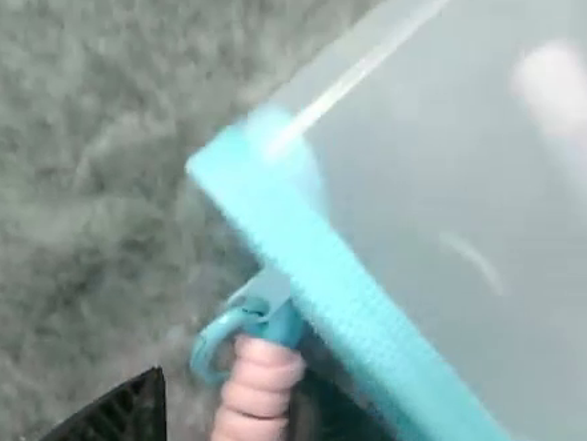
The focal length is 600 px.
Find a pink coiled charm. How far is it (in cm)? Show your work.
Pixel: (248, 436)
Endpoints: (216, 415), (284, 434)
Size in pixels = √((284 - 216)² + (434 - 415)²) = 71 px
True size ≈ 1.4 cm
Distance = focal length · true size / size in pixels = 600 · 1.4 / 71 = 11.8 cm
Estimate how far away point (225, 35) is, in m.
0.126
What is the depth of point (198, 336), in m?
0.136
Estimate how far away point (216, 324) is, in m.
0.132
